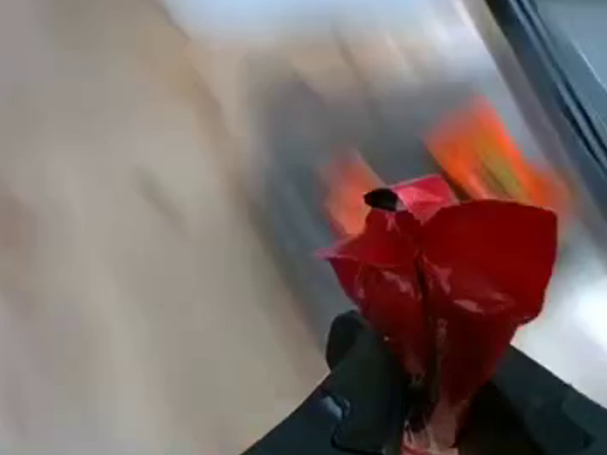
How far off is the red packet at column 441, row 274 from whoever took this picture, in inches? Around 3.1 in
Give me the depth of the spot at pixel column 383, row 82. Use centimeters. Around 36.6 cm
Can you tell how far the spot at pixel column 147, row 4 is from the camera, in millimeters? Around 348 mm
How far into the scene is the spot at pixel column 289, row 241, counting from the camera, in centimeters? Around 29.9 cm
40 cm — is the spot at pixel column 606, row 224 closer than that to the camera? Yes
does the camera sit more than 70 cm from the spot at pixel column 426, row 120 No
